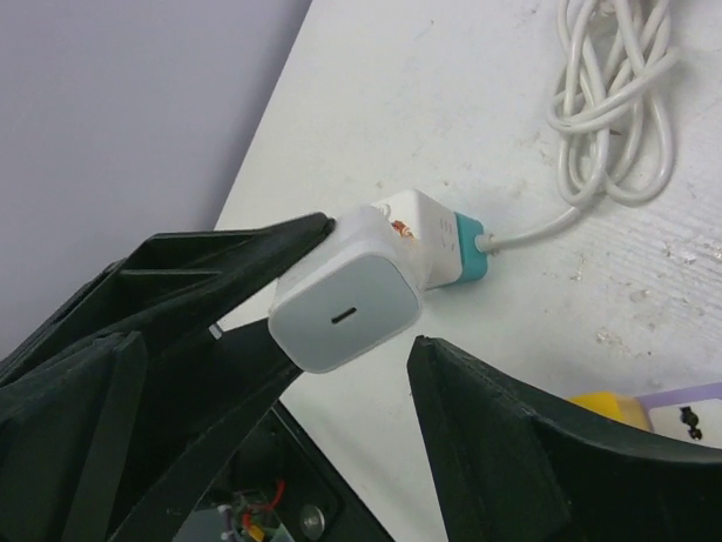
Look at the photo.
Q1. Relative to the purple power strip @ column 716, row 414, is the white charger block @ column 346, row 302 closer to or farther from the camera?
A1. closer

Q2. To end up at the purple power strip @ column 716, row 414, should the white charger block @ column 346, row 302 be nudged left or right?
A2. right

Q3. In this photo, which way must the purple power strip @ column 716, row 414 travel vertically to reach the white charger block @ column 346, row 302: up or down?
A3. up

